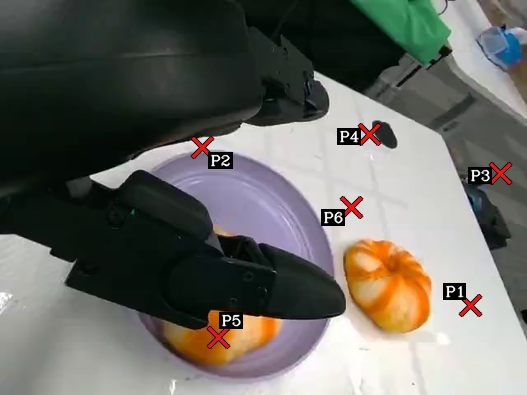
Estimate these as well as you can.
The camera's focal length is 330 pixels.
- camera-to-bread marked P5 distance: 217mm.
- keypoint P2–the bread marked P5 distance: 194mm.
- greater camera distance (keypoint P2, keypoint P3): Keypoint P3.
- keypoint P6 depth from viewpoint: 413mm.
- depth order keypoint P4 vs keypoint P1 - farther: Keypoint P4.
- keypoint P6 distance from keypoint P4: 170mm.
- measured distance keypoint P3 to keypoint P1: 2499mm.
